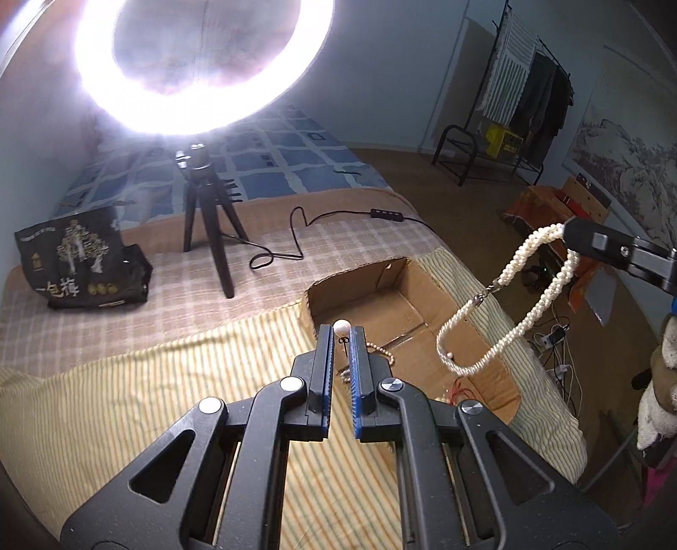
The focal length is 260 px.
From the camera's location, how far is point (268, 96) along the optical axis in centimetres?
22.6

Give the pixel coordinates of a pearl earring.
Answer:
(341, 326)

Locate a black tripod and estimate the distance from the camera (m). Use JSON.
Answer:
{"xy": [216, 243], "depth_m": 0.311}

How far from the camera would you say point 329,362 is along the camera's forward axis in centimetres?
9.4

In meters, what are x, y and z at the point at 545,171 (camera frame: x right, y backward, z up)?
(2.426, -2.208, 1.127)

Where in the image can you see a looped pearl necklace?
(508,313)

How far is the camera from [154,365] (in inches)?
9.39

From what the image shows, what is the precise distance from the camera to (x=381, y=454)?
22.6 cm

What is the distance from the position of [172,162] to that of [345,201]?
0.529 m

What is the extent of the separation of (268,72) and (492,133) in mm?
2138

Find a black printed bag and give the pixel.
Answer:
(81, 262)

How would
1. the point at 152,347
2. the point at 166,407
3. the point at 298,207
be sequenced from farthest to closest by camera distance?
the point at 298,207
the point at 152,347
the point at 166,407

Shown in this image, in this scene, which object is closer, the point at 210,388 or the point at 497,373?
the point at 210,388

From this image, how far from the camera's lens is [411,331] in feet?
1.124

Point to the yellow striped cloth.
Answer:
[127, 402]

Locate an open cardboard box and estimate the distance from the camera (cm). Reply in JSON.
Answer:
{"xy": [406, 305], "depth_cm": 37.1}

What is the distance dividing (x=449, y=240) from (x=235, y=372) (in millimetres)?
1136

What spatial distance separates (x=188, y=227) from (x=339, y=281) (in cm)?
23.8

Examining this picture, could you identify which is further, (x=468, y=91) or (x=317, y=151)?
(x=468, y=91)

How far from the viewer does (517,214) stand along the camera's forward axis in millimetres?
1377

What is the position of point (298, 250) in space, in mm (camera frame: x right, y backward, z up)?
(-67, -425, 27)

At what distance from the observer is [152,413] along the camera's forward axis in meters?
0.198

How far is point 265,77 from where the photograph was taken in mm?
208
